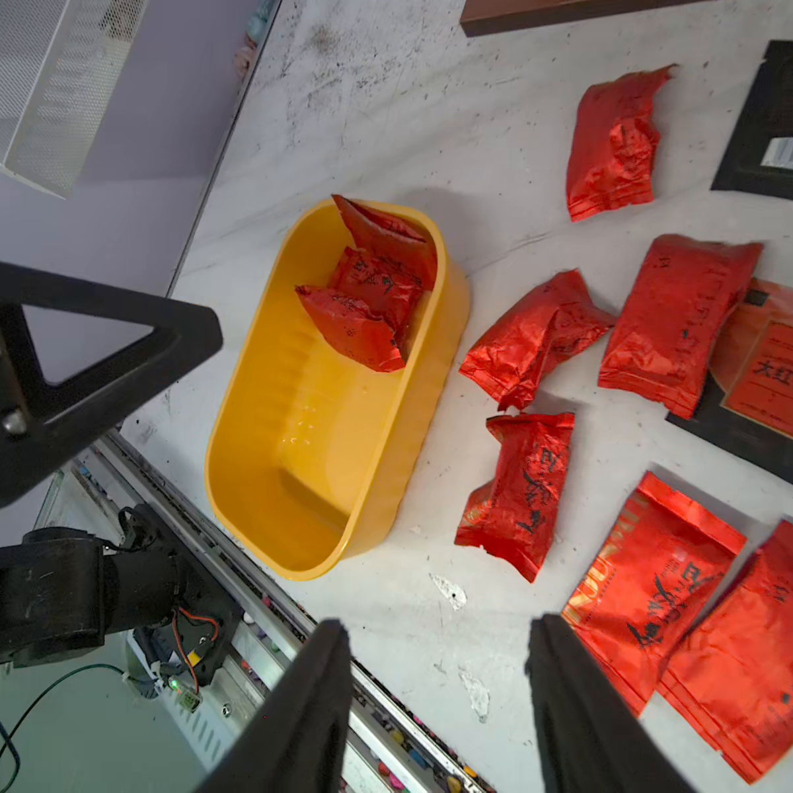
With the small bag @ x=665, y=557 and the glossy yellow plastic tray @ x=322, y=425 compared, the object at the smaller distance from the fingertips is the small bag.
Vertical direction in the photo, the small bag @ x=665, y=557 to the crinkled red tea bag @ x=556, y=320: up.
Pushing the crinkled red tea bag @ x=556, y=320 to the glossy yellow plastic tray @ x=322, y=425 moves it, in depth from the camera, farther
The glossy yellow plastic tray @ x=322, y=425, compared to the crinkled red tea bag @ x=556, y=320, appears on the left side in the image.
